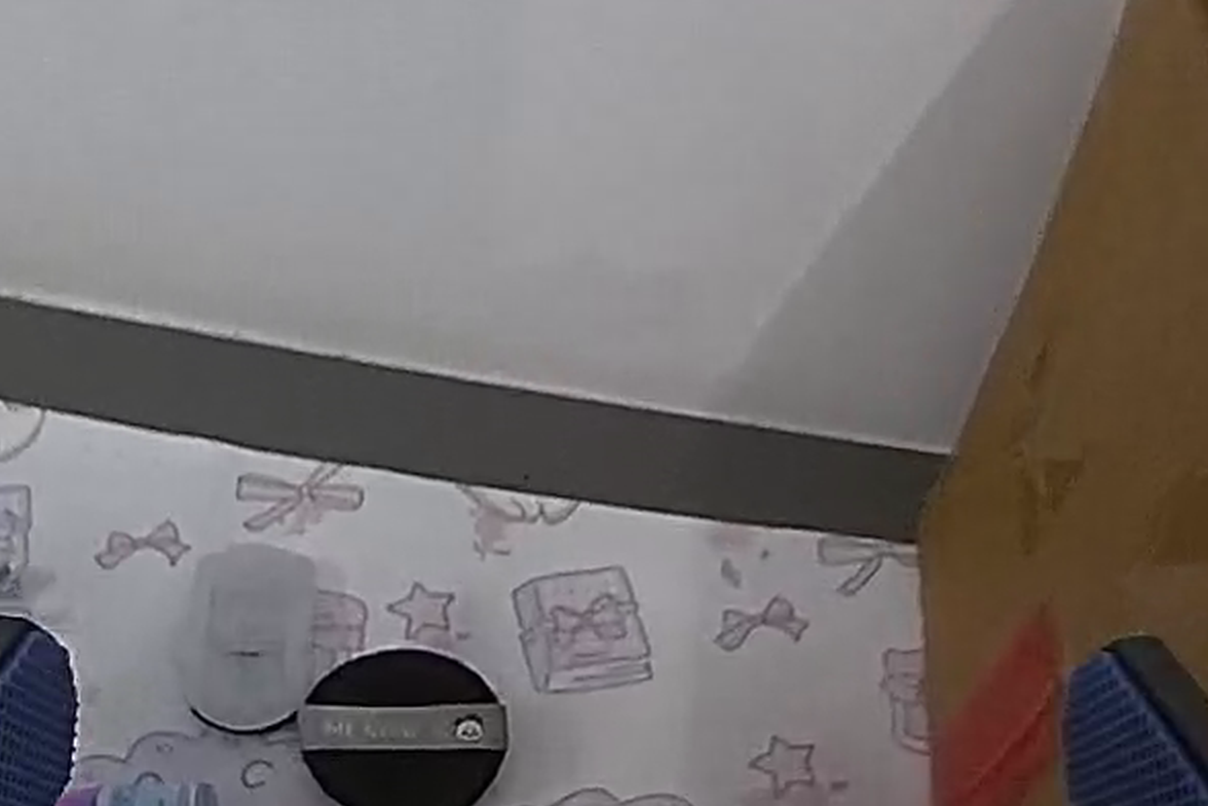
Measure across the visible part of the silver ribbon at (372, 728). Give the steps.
Physical span ≈ 5.6 cm
Edges: (298, 728), (506, 728)
Span in the image = 506 − 298 = 208 px
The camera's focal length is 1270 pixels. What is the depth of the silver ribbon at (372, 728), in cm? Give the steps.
Distance = focal length × physical span ÷ span in the image = 1270 × 5.6 ÷ 208 = 34.2 cm
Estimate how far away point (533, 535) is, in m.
0.40
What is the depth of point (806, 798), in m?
0.33
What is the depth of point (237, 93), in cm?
37.6
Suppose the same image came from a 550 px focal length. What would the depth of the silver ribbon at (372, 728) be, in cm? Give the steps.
Distance = focal length × physical span ÷ span in the image = 550 × 5.6 ÷ 208 = 14.8 cm
